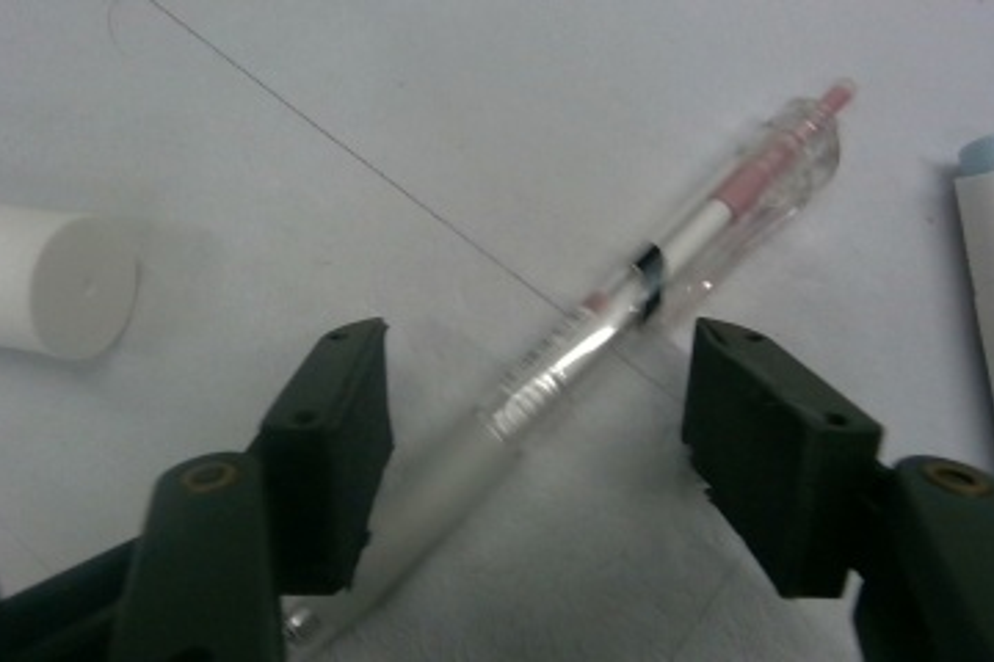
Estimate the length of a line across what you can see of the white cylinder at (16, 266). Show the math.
Real size ≈ 2.2 cm
Endpoints: (7, 345), (24, 208)
Size in the image = √((24 − 7)² + (345 − 208)²) = 138 px
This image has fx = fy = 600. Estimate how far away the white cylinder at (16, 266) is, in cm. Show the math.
Depth = focal length × real size / size in the image = 600 × 2.2 / 138 = 9.6 cm
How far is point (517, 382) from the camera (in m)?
0.11
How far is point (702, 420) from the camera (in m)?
0.09
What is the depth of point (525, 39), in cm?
12.6
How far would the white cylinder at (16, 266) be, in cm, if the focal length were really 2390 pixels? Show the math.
Depth = focal length × real size / size in the image = 2390 × 2.2 / 138 = 38.1 cm
